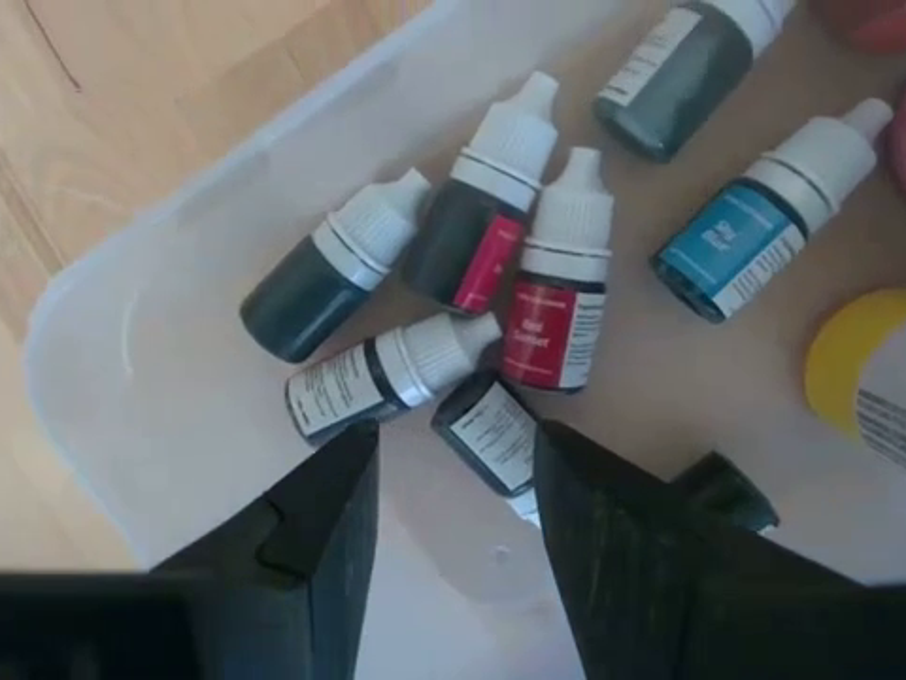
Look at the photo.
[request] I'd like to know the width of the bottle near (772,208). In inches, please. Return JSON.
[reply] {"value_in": 0.7}
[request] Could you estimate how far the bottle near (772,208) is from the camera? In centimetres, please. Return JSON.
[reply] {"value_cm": 11.1}
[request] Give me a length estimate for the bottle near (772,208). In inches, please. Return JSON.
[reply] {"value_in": 2.0}
